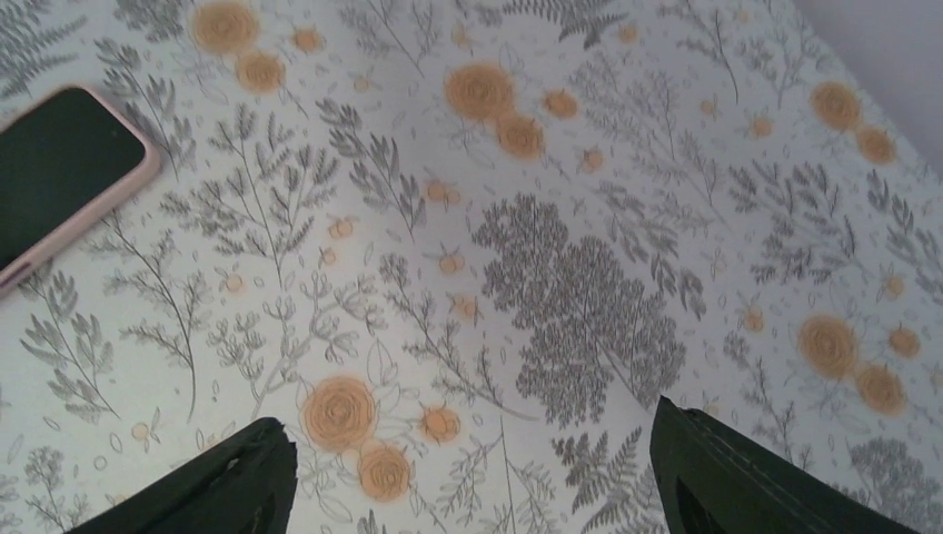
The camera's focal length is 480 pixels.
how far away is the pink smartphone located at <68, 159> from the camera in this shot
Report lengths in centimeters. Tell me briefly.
Roughly 26.8cm.
